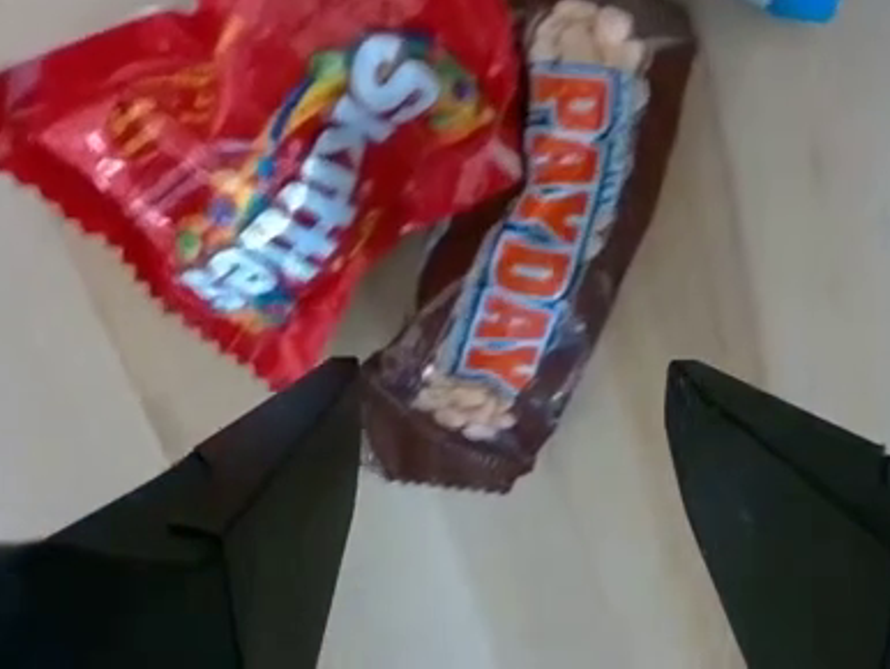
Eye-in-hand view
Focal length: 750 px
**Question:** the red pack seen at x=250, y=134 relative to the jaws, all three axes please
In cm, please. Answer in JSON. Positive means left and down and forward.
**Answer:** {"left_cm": 3.8, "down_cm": -3.6, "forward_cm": 0.8}

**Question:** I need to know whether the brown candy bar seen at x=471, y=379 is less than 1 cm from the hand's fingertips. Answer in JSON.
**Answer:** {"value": false}

